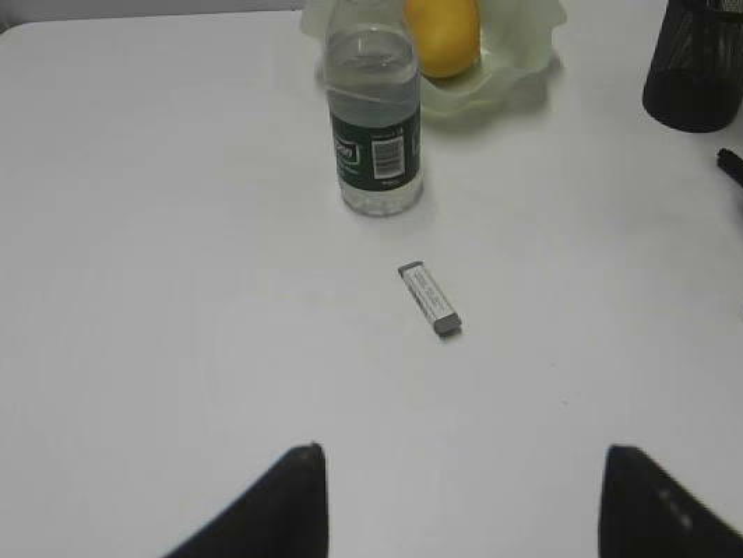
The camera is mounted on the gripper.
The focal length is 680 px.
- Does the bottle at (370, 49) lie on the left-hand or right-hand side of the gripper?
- left
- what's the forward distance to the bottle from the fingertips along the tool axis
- 12.9 in
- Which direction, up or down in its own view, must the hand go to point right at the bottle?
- up
